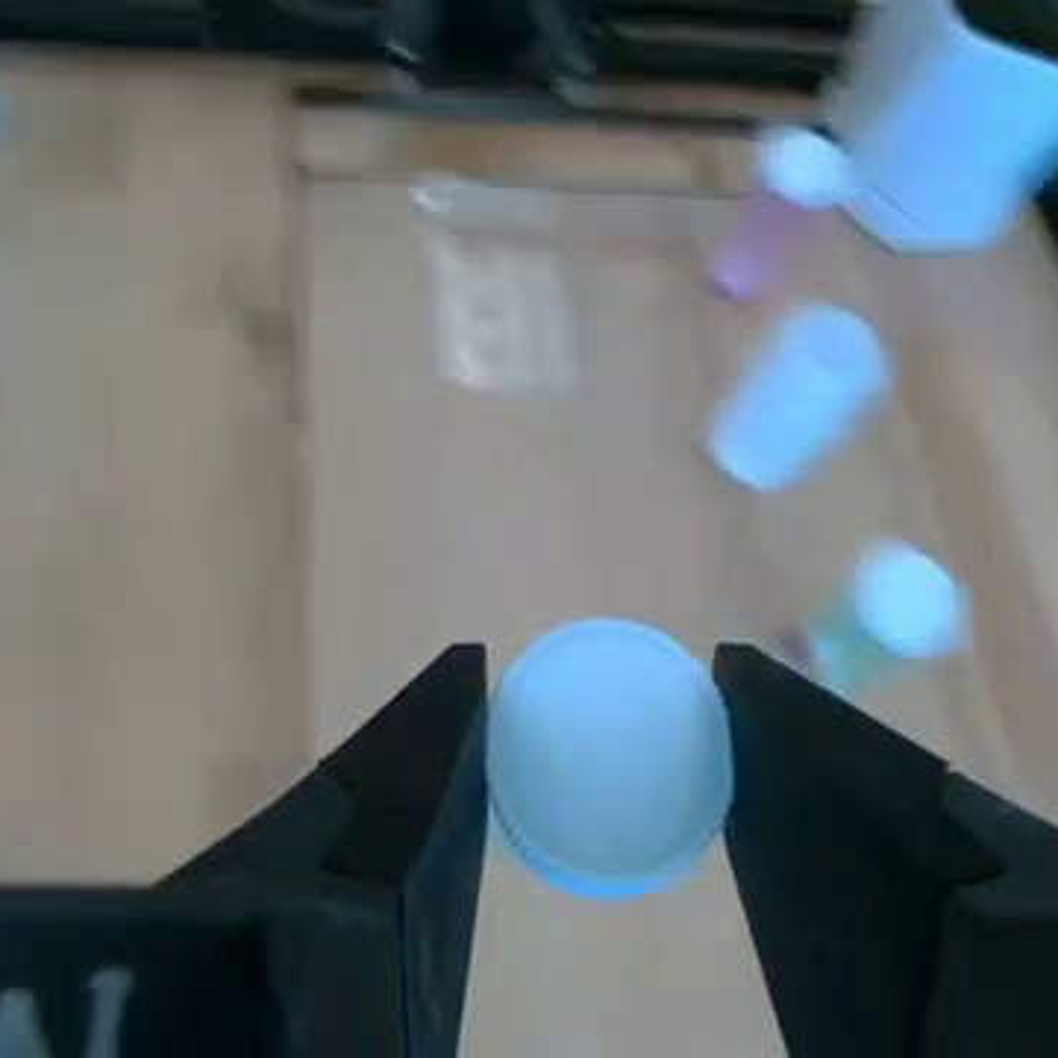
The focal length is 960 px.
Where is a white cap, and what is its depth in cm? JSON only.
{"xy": [903, 598], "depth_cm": 24.4}
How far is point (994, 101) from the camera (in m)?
0.479
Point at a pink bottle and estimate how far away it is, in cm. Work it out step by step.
Location: (806, 186)
Endpoints: (754, 297), (818, 136)
Size in pixels = sqrt((818 - 754)**2 + (297 - 136)**2) = 173 px
Actual size ~ 5.9 cm
Distance = focal length * actual size / size in pixels = 960 * 5.9 / 173 = 32.7 cm
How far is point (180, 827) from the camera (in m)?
0.383
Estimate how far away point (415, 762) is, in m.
0.075
